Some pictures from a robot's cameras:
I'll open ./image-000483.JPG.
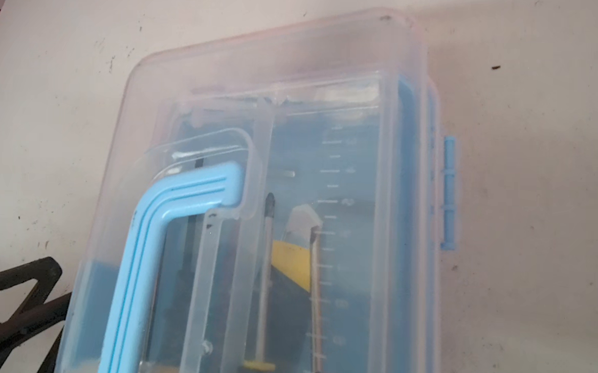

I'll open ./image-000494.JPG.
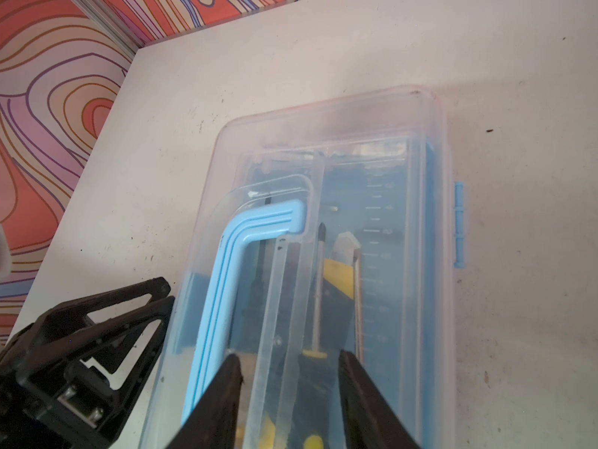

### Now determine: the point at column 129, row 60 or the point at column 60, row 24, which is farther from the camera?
the point at column 129, row 60

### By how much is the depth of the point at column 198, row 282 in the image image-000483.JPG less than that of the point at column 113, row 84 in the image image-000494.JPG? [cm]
46 centimeters

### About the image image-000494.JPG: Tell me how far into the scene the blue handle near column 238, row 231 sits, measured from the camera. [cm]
14 centimeters

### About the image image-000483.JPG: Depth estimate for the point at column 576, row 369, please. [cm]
19 centimeters

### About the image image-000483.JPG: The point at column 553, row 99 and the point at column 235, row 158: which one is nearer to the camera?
the point at column 235, row 158

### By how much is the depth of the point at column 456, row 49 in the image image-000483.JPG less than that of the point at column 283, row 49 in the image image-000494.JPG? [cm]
10 centimeters

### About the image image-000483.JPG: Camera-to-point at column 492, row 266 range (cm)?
22 centimeters

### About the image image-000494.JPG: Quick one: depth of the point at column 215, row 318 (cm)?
13 centimeters

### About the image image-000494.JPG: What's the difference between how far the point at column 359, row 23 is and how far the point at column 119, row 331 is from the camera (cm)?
18 centimeters

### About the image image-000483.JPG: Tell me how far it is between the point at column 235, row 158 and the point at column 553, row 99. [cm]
20 centimeters

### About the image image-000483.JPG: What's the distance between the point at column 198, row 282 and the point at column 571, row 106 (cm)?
24 centimeters

